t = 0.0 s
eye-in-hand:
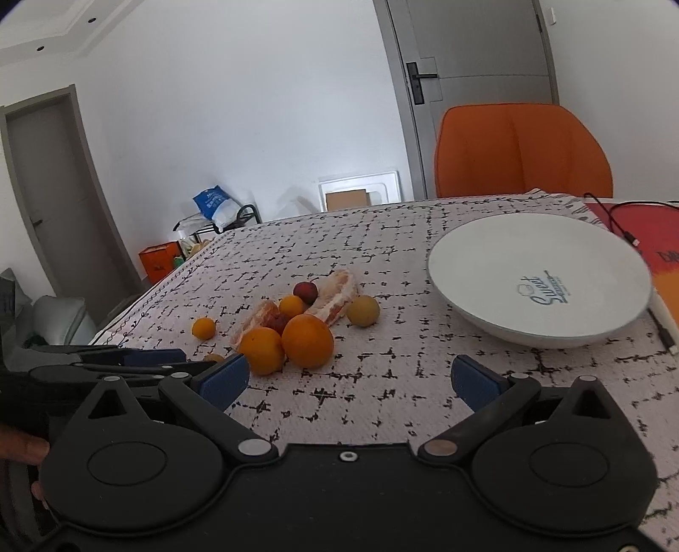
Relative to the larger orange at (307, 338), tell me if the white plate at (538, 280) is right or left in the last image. Right
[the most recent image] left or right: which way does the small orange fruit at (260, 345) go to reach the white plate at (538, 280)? Right
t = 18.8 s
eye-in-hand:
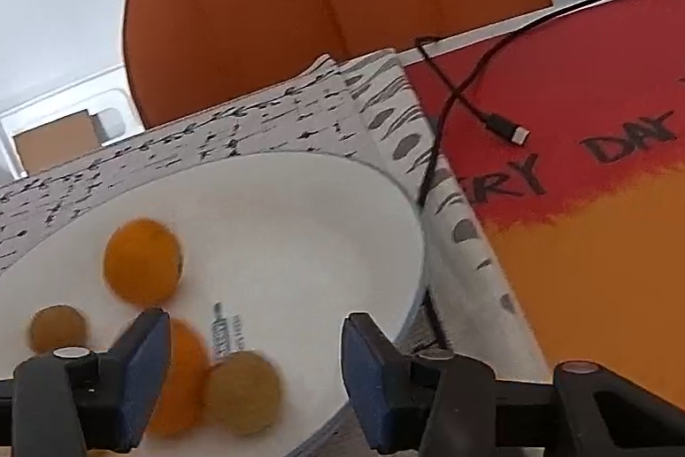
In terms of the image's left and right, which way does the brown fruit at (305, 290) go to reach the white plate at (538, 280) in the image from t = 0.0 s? Right
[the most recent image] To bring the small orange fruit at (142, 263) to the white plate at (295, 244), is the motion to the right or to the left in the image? Right
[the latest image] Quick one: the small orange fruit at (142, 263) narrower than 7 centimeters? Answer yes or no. Yes
